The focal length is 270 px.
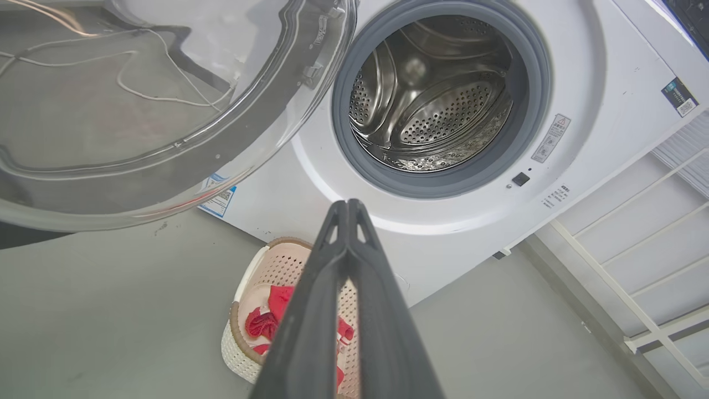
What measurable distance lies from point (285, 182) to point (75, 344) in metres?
0.410

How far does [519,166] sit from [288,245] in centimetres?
46.4

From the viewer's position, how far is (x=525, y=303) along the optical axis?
47.71 inches

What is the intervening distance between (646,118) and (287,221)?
661 mm

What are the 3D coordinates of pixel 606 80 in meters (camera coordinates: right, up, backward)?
(0.368, 0.160, -0.379)

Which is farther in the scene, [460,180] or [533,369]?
[533,369]

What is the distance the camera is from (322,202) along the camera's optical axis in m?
0.565

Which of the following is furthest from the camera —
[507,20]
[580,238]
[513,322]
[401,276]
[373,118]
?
[580,238]

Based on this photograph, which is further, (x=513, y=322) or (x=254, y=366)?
(x=513, y=322)

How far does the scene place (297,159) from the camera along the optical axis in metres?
0.516

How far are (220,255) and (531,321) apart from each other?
125.1 centimetres

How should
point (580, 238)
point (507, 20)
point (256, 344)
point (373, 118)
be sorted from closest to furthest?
point (507, 20)
point (256, 344)
point (373, 118)
point (580, 238)

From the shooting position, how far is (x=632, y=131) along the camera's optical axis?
1.348 ft

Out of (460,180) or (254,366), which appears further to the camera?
(460,180)

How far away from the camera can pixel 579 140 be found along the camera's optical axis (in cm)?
43.8

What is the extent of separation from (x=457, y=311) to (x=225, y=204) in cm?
81.6

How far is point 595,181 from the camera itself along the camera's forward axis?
465 millimetres

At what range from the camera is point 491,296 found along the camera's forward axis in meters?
1.104

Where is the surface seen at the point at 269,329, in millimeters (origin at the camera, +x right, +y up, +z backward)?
(-160, -266, -517)

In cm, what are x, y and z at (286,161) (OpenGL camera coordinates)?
(-12.7, 5.6, -52.2)

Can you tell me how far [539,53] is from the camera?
0.384 m

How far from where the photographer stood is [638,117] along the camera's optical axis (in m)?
0.399

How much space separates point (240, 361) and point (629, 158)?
70.4cm
